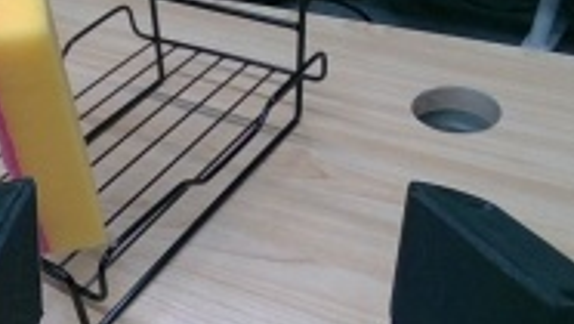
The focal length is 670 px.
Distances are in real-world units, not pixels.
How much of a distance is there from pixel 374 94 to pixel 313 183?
0.095 meters

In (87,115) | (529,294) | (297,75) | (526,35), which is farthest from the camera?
(526,35)

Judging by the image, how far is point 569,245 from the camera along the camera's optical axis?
339 millimetres

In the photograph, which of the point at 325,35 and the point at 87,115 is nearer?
the point at 87,115

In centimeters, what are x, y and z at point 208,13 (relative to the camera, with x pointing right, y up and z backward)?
(-6.4, 11.8, -54.1)

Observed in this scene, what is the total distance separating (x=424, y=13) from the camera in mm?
1912

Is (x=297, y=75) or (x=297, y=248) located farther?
(x=297, y=75)

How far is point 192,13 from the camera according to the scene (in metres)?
0.543

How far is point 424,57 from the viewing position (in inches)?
18.72

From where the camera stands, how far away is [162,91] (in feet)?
1.482

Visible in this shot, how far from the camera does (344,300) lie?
311mm

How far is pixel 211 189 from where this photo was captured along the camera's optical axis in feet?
1.219

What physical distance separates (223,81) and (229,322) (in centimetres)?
20.0

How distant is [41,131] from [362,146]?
20.7 centimetres

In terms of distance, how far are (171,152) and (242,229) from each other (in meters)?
0.081

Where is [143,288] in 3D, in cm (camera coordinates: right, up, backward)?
(-6.9, -6.1, -31.4)

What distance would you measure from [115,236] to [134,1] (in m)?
0.288

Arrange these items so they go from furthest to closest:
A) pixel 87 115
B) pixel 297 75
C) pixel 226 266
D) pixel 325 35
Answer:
pixel 325 35, pixel 87 115, pixel 297 75, pixel 226 266

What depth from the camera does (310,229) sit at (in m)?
0.347

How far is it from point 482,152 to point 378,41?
0.444ft

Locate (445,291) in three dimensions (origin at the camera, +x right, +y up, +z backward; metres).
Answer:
(0.020, -0.017, -0.092)

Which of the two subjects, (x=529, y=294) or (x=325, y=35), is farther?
(x=325, y=35)

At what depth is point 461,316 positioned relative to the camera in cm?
8.9
